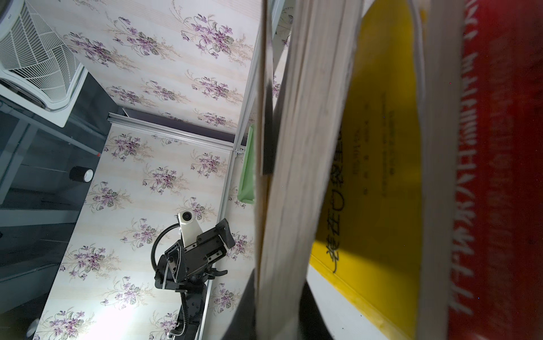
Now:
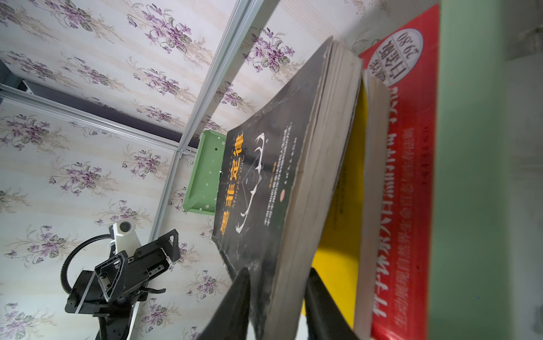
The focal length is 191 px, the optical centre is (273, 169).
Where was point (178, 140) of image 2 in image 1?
[232, 141]
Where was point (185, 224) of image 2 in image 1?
[244, 218]
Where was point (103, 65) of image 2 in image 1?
[169, 83]
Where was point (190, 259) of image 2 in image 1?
[250, 250]
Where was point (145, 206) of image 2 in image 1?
[210, 202]
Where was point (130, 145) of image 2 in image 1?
[195, 149]
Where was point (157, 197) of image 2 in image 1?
[218, 194]
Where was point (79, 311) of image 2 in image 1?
[165, 287]
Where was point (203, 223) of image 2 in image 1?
hidden
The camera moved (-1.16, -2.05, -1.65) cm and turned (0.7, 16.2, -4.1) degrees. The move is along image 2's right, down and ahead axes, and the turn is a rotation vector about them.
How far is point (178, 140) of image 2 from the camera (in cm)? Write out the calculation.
In image 1: (232, 141)
Lens distortion: small
Corrected for the turn = (232, 141) rotated by (-0.7, -16.2, 4.1) degrees = (173, 135)
Shift in x = 173 − 178 = -5 px, too small to triangulate
Estimated depth ≈ 92.4 cm
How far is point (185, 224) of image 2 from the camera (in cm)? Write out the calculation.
In image 1: (244, 218)
Lens distortion: small
Corrected for the turn = (244, 218) rotated by (-0.7, -16.2, 4.1) degrees = (180, 221)
Shift in x = 180 − 185 = -5 px, too small to triangulate
Estimated depth ≈ 89.4 cm
